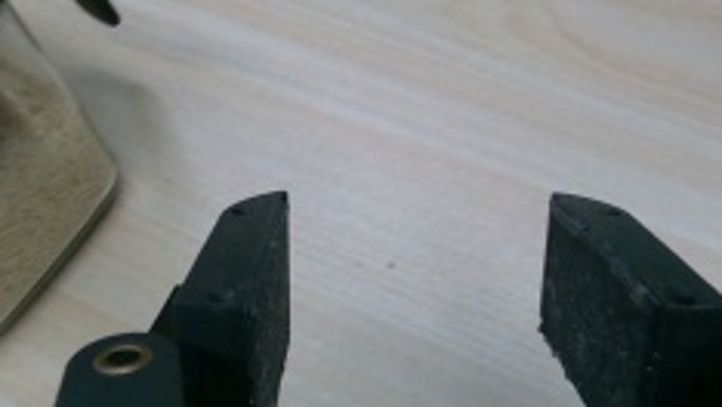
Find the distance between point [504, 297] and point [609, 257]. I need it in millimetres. approximately 88 mm
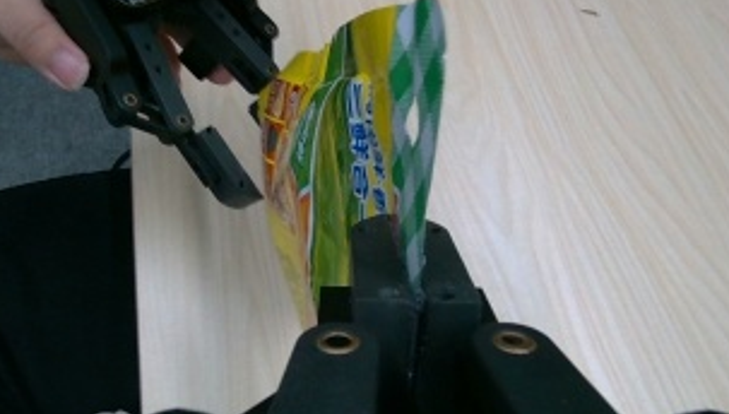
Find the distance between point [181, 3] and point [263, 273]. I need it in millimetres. approximately 160 mm
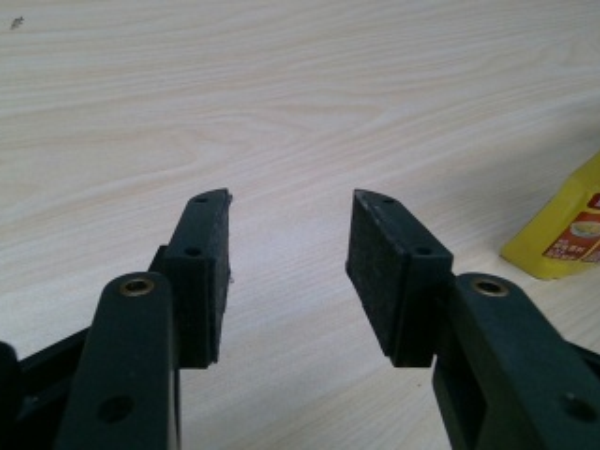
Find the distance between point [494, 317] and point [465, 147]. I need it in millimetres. approximately 211 mm
